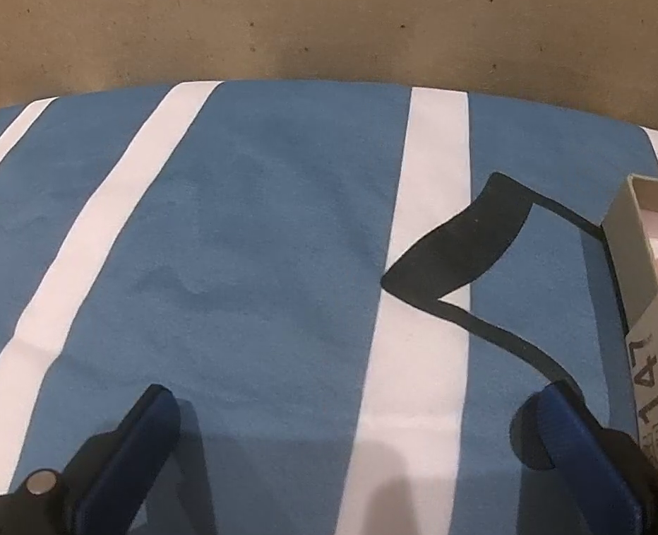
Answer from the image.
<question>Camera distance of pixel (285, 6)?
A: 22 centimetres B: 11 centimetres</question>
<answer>A</answer>
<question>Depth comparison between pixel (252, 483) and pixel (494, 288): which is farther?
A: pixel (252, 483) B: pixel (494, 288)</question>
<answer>B</answer>
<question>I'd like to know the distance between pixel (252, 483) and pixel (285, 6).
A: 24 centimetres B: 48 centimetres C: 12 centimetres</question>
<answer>A</answer>
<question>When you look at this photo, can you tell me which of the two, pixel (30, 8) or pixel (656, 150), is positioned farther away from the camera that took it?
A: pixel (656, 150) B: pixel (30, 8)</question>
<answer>B</answer>
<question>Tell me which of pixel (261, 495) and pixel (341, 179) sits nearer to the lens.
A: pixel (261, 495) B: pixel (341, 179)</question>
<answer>A</answer>
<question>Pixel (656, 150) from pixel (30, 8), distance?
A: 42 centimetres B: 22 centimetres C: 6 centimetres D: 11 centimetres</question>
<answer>A</answer>
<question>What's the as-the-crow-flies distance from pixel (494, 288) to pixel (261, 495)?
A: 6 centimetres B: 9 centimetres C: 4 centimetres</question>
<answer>B</answer>
